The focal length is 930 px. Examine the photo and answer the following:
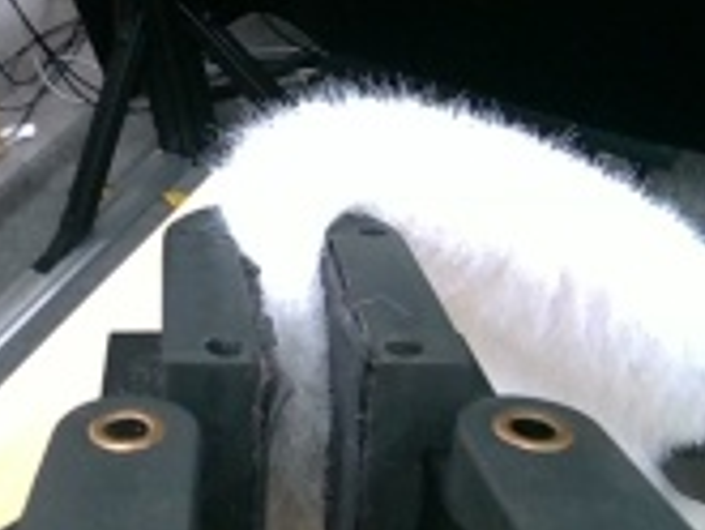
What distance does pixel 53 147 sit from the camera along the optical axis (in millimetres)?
1668

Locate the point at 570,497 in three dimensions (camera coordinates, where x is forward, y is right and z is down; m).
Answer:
(0.066, 0.014, 0.016)

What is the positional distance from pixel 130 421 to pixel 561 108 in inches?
58.64

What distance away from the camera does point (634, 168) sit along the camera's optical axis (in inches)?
58.60

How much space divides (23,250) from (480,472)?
1.51 meters

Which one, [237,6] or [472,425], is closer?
[472,425]

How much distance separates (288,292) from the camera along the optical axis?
0.10m

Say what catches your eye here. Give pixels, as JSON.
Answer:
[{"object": "white fabric", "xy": [514, 250]}]

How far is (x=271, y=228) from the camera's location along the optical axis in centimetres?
11.3

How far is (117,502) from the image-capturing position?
2.41 inches

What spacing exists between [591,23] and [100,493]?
140.5 centimetres

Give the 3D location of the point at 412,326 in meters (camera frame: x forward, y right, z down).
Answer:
(0.085, 0.005, 0.005)

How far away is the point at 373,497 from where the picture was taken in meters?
0.08

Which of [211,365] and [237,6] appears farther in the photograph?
[237,6]

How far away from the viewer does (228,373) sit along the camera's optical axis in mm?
78

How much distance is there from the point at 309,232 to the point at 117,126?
138.7 centimetres

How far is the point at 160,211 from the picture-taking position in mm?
1560

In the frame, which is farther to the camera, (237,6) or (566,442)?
(237,6)
